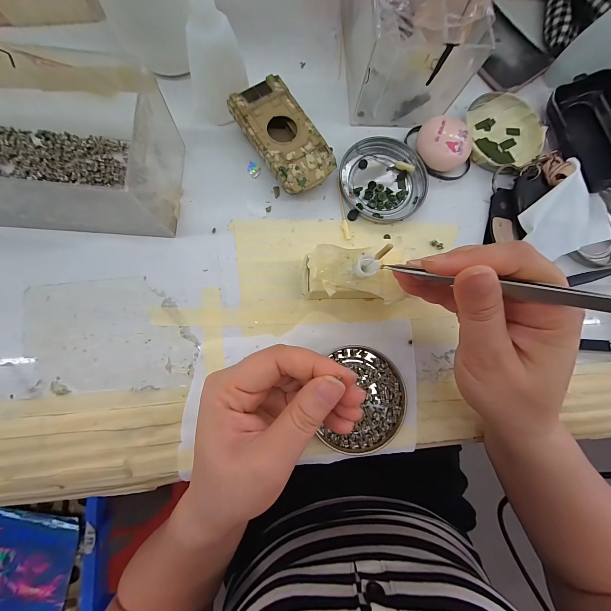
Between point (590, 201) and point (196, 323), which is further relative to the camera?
point (590, 201)

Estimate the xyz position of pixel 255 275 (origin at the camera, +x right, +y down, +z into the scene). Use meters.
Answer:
(-0.042, -0.025, 0.218)

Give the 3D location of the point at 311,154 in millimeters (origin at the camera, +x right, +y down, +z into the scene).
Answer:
(5, -124, 212)

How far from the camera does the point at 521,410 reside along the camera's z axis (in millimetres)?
141

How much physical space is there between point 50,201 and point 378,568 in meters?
0.373

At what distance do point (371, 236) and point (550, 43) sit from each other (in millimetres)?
290

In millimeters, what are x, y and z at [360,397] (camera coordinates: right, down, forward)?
(31, 52, 147)

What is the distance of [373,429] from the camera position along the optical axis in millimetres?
202

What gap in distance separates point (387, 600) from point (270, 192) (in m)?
0.317

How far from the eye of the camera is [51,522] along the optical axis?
399 millimetres

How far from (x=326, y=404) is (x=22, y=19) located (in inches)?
15.89

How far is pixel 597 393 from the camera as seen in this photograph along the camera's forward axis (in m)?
0.223

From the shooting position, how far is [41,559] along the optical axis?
0.400 meters

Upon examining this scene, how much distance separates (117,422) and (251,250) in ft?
0.537

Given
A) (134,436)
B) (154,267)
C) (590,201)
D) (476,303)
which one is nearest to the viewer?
(476,303)

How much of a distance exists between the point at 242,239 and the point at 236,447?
15.8 cm

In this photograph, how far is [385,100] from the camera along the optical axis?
0.724 feet

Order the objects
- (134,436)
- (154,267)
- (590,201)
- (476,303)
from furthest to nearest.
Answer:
(590,201) > (154,267) > (134,436) > (476,303)

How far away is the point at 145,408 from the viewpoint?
193mm

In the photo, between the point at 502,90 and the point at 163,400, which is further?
the point at 502,90

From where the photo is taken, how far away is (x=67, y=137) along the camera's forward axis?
0.214m

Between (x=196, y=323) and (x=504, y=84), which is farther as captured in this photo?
(x=504, y=84)

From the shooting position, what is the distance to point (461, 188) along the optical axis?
24.7cm
